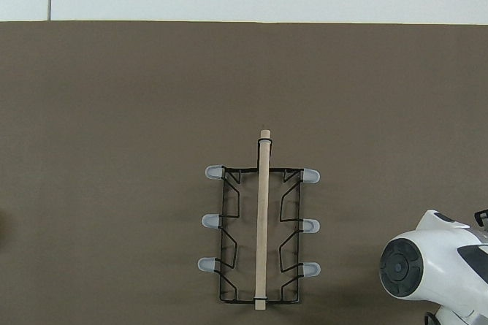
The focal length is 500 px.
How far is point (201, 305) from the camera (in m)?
0.84
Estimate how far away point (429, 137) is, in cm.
87.8
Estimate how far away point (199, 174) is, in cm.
86.8
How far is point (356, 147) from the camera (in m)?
0.88
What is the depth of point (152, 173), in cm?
87.6
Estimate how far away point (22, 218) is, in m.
0.85
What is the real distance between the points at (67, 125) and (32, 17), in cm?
21.1
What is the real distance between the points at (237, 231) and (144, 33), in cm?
39.2
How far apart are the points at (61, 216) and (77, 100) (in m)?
0.21
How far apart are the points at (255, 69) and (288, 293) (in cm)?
39.8
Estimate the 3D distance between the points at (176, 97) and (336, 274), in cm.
41.9
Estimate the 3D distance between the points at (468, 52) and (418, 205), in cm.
29.4
